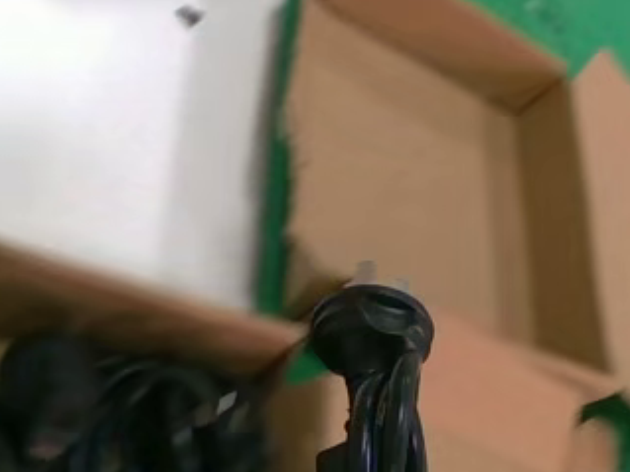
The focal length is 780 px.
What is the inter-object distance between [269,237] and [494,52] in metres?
0.24

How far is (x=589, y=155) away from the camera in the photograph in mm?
522

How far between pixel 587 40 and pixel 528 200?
0.831 ft

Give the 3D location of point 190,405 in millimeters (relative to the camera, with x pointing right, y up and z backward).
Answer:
(-48, -65, -295)

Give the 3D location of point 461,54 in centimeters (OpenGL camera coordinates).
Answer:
(10.1, 12.5, -54.0)

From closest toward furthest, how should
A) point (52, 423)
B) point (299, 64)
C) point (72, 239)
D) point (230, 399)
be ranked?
point (52, 423) < point (230, 399) < point (72, 239) < point (299, 64)

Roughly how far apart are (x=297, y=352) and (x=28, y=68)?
0.19 meters

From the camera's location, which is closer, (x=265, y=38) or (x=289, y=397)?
(x=289, y=397)

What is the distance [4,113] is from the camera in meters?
0.36

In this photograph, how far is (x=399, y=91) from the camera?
1.702 ft

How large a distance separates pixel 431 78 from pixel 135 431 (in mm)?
350

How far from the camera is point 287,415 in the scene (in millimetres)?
332

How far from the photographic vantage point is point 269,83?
463 millimetres

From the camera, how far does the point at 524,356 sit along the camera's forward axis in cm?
38.5

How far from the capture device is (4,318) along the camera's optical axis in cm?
30.0

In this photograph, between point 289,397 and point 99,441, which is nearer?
point 99,441

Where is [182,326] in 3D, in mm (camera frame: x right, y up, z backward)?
(-53, -37, -309)

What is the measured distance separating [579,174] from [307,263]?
241 mm

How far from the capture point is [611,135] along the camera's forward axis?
56.3cm

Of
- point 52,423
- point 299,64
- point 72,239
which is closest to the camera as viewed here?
point 52,423

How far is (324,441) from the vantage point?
31.5 cm

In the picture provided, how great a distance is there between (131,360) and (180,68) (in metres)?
0.19

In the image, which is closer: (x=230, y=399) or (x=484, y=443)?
(x=230, y=399)
